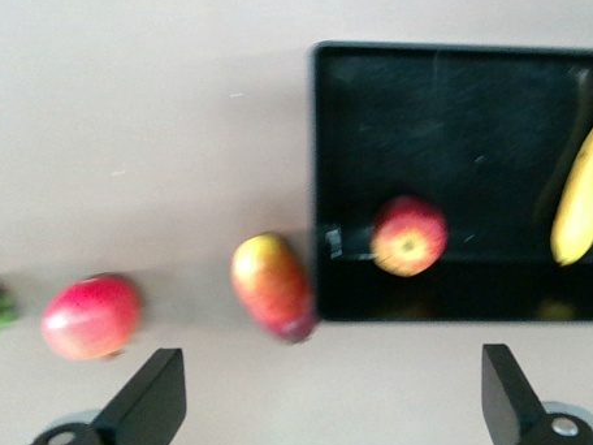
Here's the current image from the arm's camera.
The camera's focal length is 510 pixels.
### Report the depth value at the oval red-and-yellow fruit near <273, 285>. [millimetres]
Its depth is about 487mm.

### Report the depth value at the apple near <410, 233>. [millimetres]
Its depth is about 457mm.

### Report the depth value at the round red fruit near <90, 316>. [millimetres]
Its depth is about 477mm.

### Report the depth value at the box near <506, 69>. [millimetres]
Its depth is about 473mm.

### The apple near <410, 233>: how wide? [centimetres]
Something like 6.9cm.

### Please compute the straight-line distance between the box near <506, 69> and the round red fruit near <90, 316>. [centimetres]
Straight line: 45.9cm.

